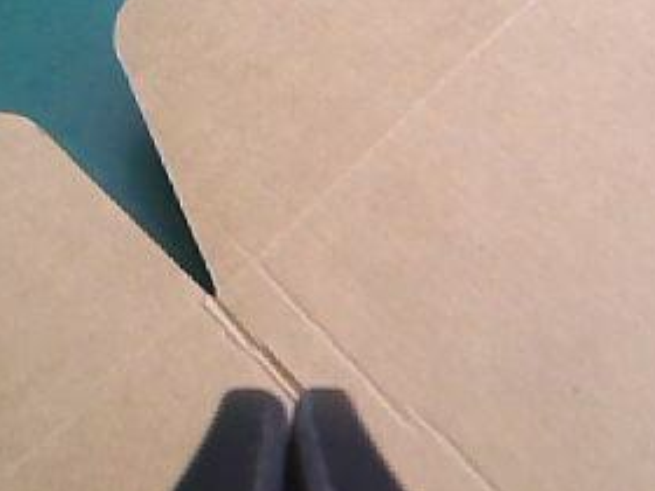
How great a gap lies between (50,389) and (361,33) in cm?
13.5

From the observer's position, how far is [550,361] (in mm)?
300

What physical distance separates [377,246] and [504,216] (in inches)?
1.37

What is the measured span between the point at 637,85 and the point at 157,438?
0.160 m

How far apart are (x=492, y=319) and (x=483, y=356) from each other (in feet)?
0.033

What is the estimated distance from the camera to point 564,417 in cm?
29.6

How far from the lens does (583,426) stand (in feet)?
0.967

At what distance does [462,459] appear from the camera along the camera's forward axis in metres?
0.298

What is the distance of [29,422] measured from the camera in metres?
0.323

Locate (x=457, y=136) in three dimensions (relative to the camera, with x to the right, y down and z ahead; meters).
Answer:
(0.036, -0.030, 0.320)

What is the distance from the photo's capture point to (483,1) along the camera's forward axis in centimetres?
32.9

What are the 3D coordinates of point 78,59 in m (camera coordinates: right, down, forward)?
(-0.088, -0.065, 0.400)

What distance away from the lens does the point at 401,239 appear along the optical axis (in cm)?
31.6

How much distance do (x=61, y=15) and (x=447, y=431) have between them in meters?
0.211

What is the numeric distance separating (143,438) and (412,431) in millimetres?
72

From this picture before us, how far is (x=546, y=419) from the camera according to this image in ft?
0.973

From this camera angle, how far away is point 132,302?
0.324 meters

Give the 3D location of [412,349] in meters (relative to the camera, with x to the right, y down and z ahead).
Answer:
(0.022, 0.027, 0.307)
